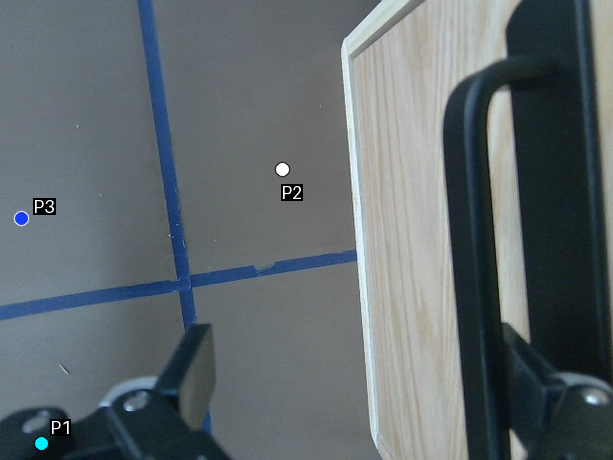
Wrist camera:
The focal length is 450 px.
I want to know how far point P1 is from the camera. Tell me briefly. 8.7 cm from the camera.
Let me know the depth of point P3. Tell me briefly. Looks like 30.5 cm.
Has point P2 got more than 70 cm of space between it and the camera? no
